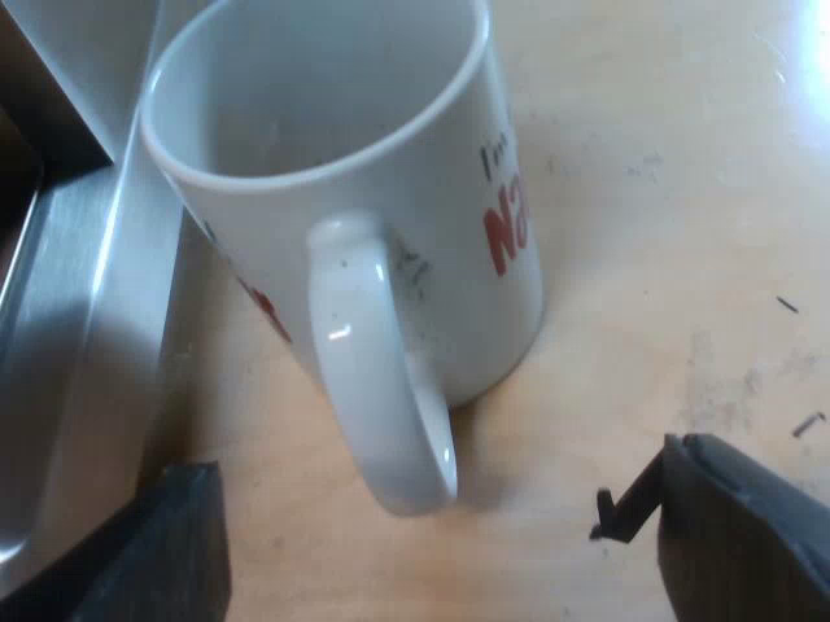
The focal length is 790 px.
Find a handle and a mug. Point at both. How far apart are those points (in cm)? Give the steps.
Handle: at (376, 376), depth ≈ 14.7 cm
Mug: at (388, 195), depth ≈ 16.0 cm
Offset across the image ≈ 3.6 cm
Depth offset = 16.0 - 14.7 = 1.3 cm
Distance = sqrt(offset across the image^2 + depth offset^2) = sqrt(3.6^2 + 1.3^2) = 3.8 cm
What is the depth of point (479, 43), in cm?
16.5
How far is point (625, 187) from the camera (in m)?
0.258
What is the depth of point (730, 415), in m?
0.204
